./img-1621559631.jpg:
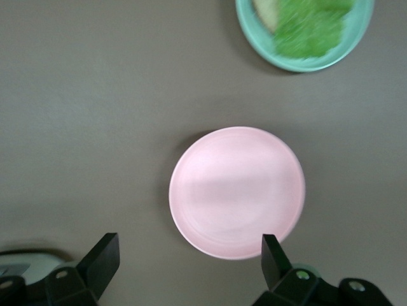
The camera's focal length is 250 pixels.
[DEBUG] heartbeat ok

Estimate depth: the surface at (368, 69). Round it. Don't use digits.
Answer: Thirty-nine centimetres.
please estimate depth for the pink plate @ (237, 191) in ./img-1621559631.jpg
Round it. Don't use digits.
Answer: Thirty-eight centimetres.
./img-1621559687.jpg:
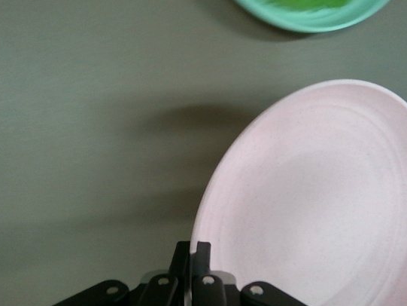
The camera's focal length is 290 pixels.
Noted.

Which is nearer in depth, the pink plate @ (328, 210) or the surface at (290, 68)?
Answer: The pink plate @ (328, 210).
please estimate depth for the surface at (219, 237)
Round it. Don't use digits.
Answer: Seventeen centimetres.
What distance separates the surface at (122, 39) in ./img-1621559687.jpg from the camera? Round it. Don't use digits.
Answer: Twenty-three centimetres.
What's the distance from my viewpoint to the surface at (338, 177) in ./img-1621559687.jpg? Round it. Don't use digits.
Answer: Nineteen centimetres.
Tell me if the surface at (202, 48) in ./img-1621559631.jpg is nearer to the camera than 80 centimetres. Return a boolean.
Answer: True
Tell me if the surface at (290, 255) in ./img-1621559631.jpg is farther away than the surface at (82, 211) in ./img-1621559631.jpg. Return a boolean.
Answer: True
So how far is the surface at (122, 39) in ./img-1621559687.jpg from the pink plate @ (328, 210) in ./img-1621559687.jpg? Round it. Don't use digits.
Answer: Twenty centimetres.
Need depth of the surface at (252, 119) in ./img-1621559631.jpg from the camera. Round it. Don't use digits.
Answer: Thirty-seven centimetres.
